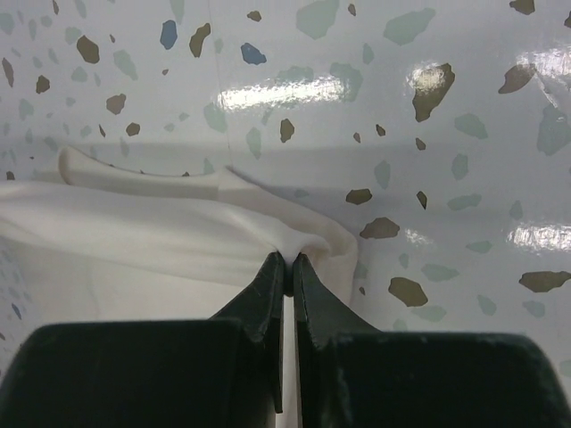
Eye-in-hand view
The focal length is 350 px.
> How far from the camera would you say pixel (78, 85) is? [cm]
approximately 24.4 centimeters
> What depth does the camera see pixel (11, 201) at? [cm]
approximately 23.2 centimeters
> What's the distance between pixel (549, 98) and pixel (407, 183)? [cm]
approximately 6.4 centimeters
